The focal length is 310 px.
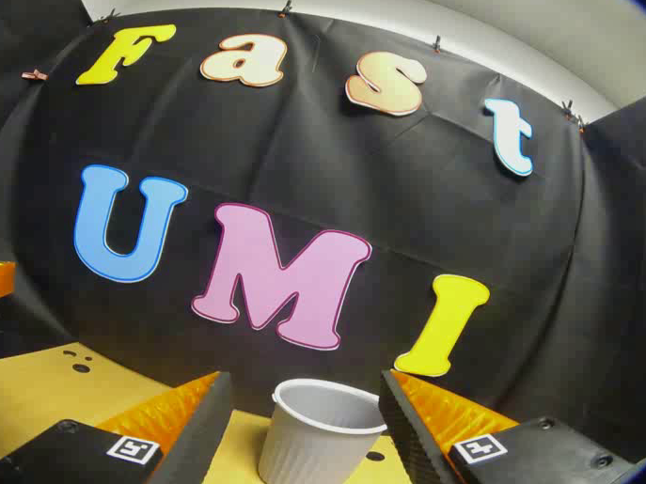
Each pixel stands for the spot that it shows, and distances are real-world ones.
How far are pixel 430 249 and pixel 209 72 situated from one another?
2.565 feet

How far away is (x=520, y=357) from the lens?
2.229 feet

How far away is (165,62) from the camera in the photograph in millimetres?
646

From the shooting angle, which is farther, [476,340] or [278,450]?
[476,340]

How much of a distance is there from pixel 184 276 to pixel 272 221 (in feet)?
0.827

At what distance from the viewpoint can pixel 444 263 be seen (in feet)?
2.190

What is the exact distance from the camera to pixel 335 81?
2.202ft

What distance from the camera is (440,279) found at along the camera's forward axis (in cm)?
66.3

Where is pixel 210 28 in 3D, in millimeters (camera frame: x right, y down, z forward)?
(-342, -771, 666)

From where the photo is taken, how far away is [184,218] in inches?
25.27

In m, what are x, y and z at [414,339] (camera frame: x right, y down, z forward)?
(0.221, 0.264, 0.662)

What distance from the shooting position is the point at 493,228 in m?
0.679

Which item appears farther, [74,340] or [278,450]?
[74,340]

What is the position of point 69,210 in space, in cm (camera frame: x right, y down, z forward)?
(-69.7, -10.1, 60.4)

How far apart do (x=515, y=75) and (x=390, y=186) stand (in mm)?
750

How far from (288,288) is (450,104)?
69.0cm

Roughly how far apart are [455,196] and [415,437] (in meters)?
0.687

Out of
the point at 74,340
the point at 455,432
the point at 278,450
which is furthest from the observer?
the point at 74,340

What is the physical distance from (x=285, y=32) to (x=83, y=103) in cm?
67.9

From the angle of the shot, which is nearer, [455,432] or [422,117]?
[455,432]

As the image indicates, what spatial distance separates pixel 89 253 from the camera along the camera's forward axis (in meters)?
0.599

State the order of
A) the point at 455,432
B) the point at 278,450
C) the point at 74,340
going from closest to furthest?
1. the point at 455,432
2. the point at 278,450
3. the point at 74,340

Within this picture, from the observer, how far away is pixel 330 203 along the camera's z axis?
65.4 centimetres
